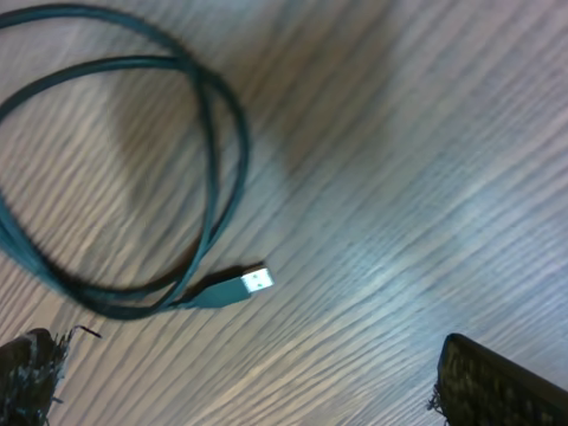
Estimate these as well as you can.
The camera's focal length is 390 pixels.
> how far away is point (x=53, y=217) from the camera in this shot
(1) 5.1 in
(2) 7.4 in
2
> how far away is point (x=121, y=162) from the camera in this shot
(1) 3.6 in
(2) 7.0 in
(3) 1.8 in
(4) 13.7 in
2
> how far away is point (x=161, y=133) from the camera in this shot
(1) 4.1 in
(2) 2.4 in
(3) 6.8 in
3
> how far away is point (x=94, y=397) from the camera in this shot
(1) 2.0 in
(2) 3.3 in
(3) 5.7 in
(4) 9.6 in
4
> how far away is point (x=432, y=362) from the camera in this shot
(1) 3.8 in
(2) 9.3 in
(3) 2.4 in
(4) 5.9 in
2
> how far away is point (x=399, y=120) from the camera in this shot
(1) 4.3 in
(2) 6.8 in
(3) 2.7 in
2
